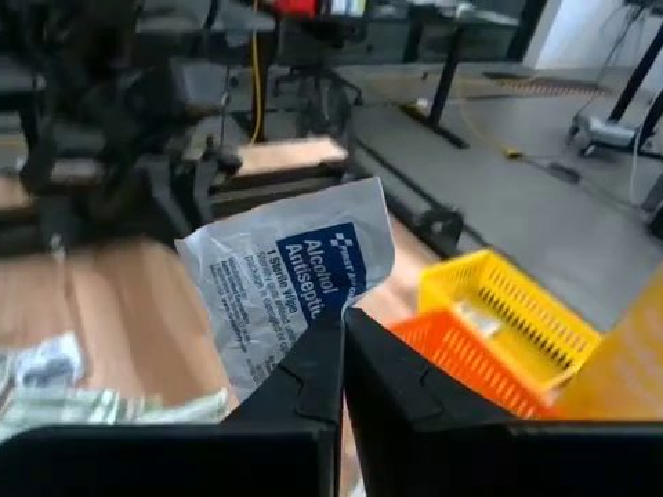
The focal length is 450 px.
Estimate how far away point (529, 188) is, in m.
2.617
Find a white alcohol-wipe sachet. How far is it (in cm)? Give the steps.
Location: (289, 282)
Opposite edges: (208, 319), (393, 246)
Size in the image = sqrt((393 - 208)^2 + (319 - 246)^2) = 199 px
True size ≈ 5.1 cm
Distance from the camera = focal length * true size / size in the image = 450 * 5.1 / 199 = 11.5 cm
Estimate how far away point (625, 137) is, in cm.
302.0
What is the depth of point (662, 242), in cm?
233.5
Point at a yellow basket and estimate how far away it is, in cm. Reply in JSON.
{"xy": [515, 311], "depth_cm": 47.3}
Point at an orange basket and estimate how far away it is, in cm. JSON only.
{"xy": [462, 362], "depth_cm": 39.9}
